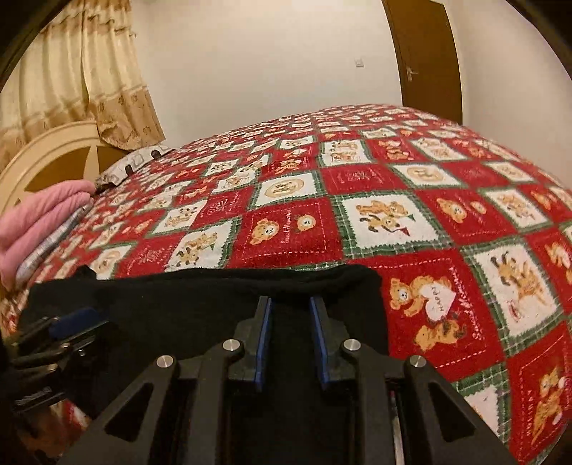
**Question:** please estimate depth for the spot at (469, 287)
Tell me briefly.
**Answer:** 0.11 metres from the camera.

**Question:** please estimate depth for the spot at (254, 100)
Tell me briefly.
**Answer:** 1.82 metres from the camera.

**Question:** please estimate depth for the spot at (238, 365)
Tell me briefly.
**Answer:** 0.07 metres from the camera.

